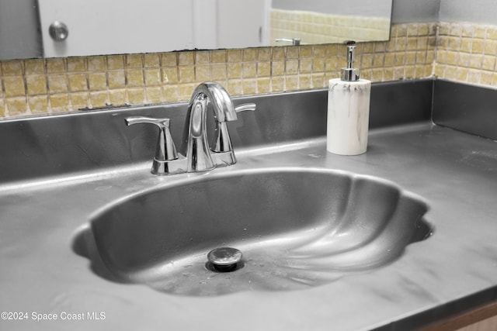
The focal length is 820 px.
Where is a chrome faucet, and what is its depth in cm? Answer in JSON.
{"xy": [196, 133], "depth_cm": 118.3}
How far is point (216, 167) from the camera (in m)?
1.218
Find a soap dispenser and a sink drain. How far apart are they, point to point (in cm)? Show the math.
Soap dispenser: at (348, 110), depth ≈ 125.8 cm
Sink drain: at (224, 260), depth ≈ 111.8 cm
Gap across the image ≈ 28.2 cm
Depth gap = 125.8 − 111.8 = 14.0 cm
Distance = √(gap across the image² + depth gap²) = √(28.2² + 14.0²) = 31.5 cm
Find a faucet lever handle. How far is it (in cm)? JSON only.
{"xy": [162, 138], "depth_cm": 118.0}
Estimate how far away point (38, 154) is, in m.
1.156
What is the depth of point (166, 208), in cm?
115.3
